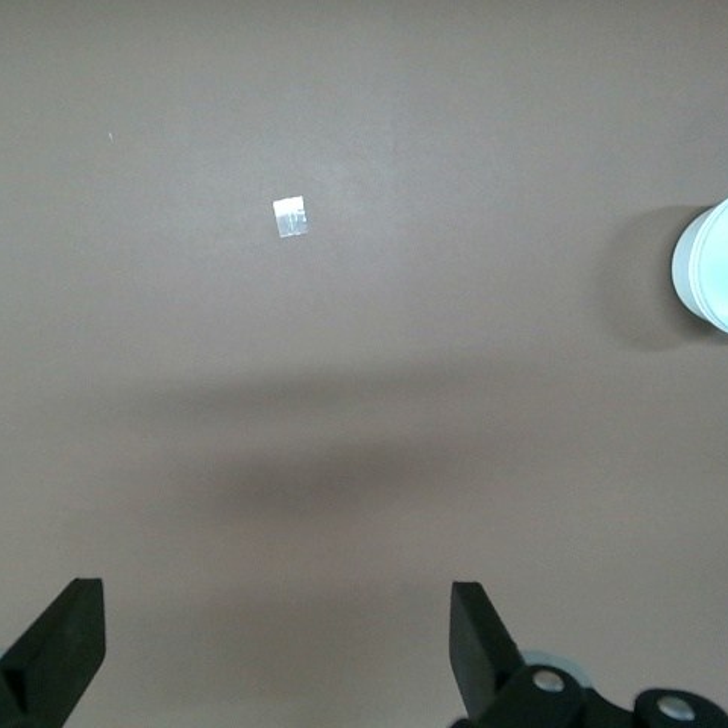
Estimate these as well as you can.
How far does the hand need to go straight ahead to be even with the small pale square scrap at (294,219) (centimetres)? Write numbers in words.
thirty-three centimetres
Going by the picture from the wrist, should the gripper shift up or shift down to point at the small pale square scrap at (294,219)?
up
